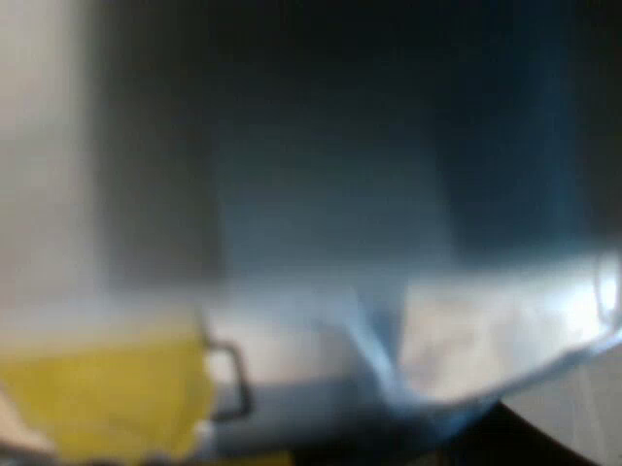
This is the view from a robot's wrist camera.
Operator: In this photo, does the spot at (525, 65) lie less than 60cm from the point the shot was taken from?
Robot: yes
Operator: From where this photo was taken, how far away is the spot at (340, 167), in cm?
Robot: 22.3
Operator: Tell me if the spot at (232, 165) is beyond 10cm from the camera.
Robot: yes
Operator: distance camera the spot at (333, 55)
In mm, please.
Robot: 227
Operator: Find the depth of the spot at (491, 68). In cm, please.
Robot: 25.0
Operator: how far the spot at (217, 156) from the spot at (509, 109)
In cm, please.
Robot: 12.8
